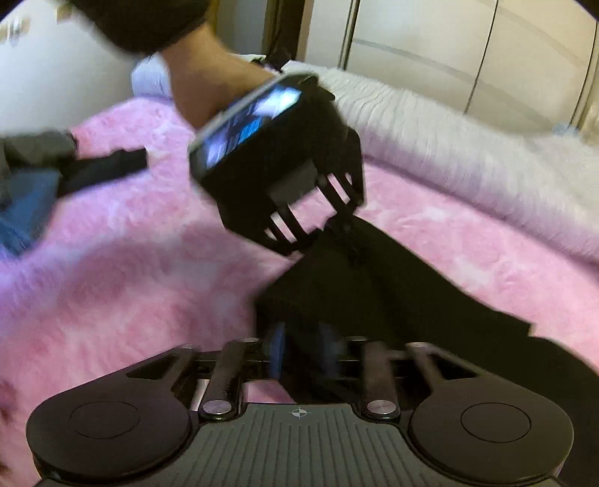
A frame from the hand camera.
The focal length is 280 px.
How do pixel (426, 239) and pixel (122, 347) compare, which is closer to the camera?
Should be pixel (122, 347).
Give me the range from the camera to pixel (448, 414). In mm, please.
Pixel (448, 414) sits about 47 millimetres away.
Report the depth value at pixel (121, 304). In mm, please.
256 millimetres or so.
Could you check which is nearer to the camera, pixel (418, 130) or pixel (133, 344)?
Pretty sure it's pixel (133, 344).
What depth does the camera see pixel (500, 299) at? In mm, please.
Close to 327 millimetres.
